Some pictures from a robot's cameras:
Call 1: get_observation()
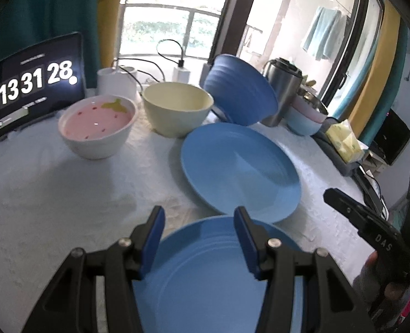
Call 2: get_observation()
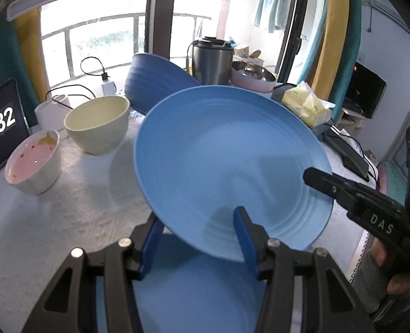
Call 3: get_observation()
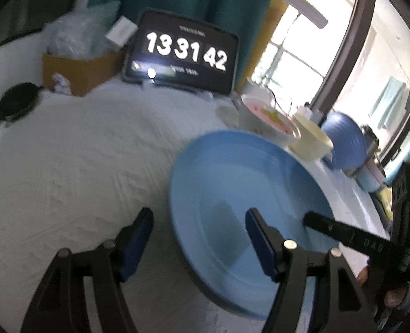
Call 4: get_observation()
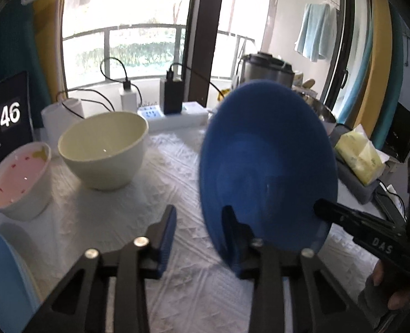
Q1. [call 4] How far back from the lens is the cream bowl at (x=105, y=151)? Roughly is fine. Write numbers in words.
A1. two hundred twenty-one millimetres

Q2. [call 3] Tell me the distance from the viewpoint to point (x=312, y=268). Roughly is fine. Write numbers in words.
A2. sixty-two millimetres

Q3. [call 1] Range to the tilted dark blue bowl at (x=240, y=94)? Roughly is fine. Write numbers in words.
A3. two hundred sixty-two millimetres

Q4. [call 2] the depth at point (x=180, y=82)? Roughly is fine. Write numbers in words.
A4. two hundred thirty-three millimetres

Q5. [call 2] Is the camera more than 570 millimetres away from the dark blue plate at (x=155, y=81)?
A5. no

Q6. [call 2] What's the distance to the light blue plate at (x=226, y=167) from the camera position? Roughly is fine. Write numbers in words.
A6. one hundred fifty-eight millimetres

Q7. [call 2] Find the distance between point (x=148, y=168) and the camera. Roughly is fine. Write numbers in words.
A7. one hundred twenty-four millimetres

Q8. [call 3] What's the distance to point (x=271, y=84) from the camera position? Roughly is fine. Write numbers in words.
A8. one thousand eight hundred thirty-two millimetres

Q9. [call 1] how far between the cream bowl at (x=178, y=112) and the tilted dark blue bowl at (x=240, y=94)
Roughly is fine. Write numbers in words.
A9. one hundred fourteen millimetres

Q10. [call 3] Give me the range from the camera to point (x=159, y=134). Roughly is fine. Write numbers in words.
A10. two hundred seven millimetres

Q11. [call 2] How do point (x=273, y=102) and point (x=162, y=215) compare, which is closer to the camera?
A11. point (x=162, y=215)

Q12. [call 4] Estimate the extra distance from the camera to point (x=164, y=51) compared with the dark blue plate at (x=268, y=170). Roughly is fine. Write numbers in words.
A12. one thousand three hundred twenty-one millimetres

